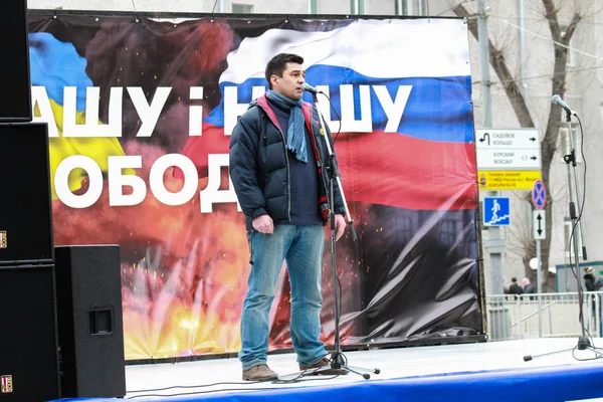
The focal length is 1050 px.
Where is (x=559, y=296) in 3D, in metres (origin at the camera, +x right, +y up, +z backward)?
(3.74, -1.39, -15.29)

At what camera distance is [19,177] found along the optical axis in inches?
189

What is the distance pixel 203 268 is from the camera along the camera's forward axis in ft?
26.8

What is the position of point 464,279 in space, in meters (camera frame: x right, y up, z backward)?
(1.34, -0.65, -8.62)

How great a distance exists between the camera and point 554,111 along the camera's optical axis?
93.7 ft

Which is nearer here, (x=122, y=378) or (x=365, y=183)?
(x=122, y=378)

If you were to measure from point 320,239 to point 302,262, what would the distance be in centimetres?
18

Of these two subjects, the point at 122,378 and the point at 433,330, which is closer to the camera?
the point at 122,378

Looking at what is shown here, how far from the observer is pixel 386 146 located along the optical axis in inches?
334

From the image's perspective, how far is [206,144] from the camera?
823 cm

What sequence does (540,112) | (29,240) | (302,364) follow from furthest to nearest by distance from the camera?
(540,112) > (302,364) > (29,240)

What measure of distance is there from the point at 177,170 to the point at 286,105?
7.07 feet

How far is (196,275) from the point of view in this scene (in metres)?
8.16

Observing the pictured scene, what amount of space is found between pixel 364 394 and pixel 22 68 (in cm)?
214

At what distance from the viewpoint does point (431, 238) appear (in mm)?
8555

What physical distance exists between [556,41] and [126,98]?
22.0m

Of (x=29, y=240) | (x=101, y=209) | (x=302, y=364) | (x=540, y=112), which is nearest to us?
(x=29, y=240)

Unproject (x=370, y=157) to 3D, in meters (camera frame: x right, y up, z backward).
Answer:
(0.55, 0.35, -8.47)

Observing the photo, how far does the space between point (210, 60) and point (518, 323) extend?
8.06 metres

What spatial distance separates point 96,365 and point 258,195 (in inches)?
54.4

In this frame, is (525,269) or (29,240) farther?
(525,269)

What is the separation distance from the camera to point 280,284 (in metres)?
8.37

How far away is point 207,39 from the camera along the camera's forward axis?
27.4 feet
